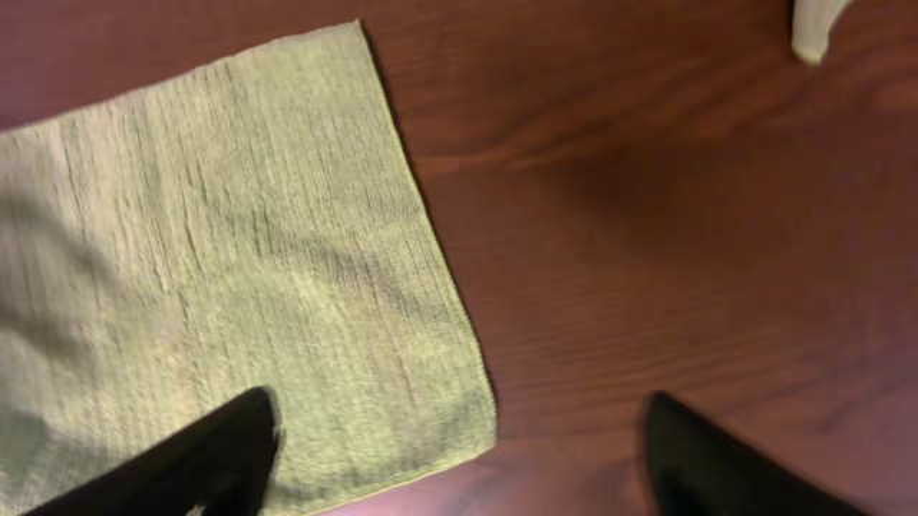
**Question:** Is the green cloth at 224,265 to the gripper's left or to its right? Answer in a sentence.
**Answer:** The answer is left.

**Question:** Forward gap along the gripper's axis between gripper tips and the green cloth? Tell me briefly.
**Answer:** Roughly 7.7 inches ahead of the tips.

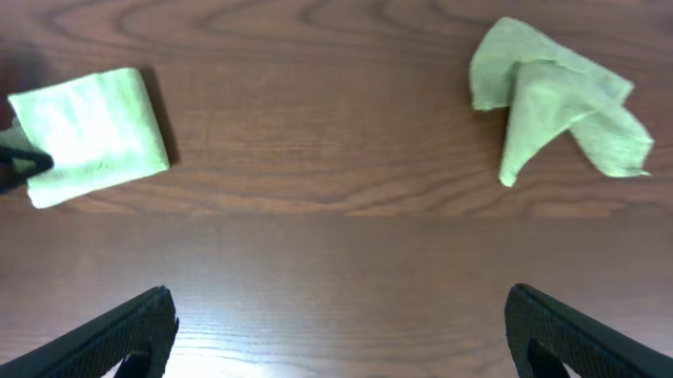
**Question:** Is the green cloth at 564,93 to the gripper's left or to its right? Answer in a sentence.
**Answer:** The answer is right.

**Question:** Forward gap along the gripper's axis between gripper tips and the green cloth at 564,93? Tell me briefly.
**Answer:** Roughly 12.7 inches ahead of the tips.

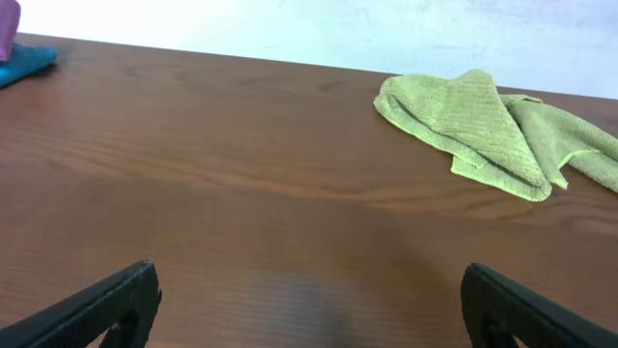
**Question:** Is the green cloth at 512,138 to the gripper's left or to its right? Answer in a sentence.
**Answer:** The answer is right.

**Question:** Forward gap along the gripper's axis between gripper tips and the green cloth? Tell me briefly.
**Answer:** Roughly 10.5 inches ahead of the tips.

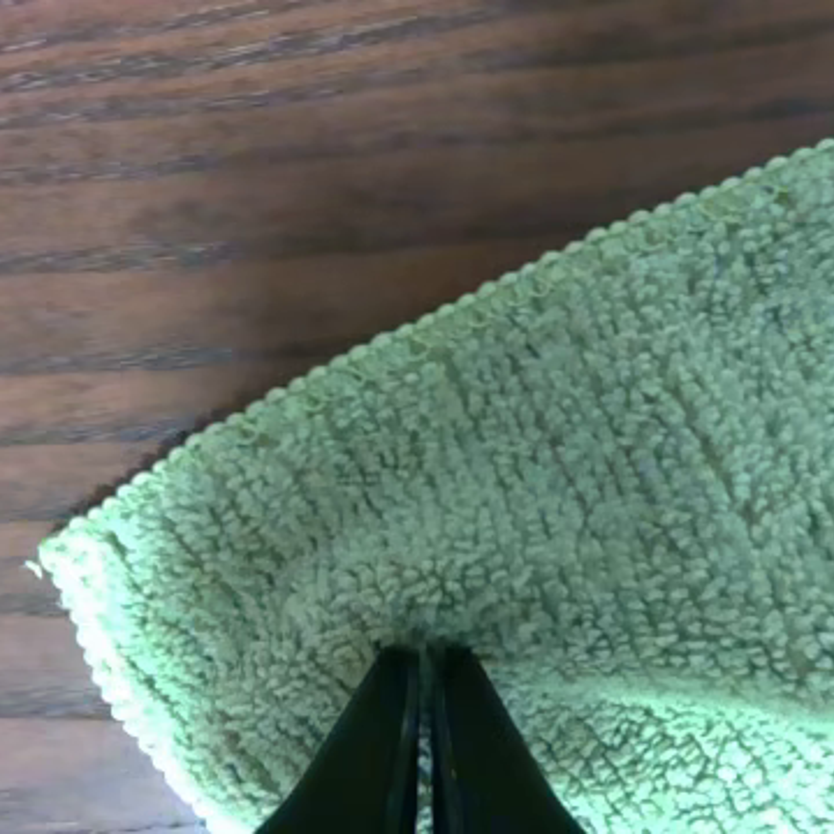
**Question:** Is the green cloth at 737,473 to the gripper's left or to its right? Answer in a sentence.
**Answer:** The answer is right.

